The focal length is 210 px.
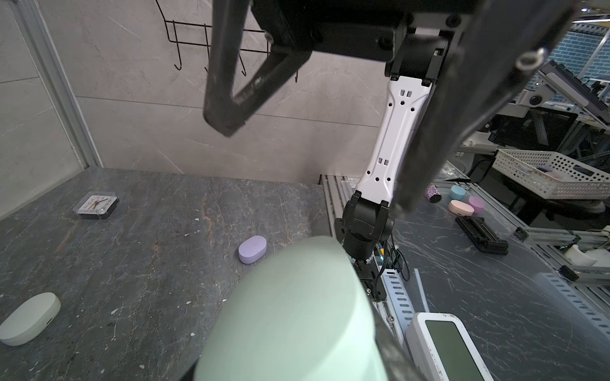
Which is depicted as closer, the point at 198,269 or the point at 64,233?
the point at 198,269

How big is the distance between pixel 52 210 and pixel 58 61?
1.174 feet

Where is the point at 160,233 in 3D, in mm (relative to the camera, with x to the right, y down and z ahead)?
(-314, 108, 462)

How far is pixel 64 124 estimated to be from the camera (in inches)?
23.39

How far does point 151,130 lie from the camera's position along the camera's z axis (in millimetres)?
648

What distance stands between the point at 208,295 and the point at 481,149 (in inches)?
50.65

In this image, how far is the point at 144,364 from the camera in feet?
0.93

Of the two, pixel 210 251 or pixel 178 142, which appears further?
pixel 178 142

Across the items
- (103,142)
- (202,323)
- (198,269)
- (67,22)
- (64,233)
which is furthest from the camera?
(103,142)

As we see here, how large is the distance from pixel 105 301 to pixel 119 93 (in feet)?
1.70

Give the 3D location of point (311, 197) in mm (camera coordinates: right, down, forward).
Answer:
(20, 47, 629)

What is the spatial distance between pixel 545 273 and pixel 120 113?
45.44 inches

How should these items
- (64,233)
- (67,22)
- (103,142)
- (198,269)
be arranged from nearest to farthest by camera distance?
(198,269), (64,233), (67,22), (103,142)

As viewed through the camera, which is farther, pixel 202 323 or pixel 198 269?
pixel 198 269

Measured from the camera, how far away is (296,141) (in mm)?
677

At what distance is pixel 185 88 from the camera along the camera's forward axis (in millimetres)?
589

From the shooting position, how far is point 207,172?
726 millimetres

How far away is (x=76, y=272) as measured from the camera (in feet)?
1.23

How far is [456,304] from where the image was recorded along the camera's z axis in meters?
0.40

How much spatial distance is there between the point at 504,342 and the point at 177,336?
52.1cm

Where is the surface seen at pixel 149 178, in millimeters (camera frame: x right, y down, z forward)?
(-452, -4, 617)

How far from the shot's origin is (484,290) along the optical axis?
1.406 feet

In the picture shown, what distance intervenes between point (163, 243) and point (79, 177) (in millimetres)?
383
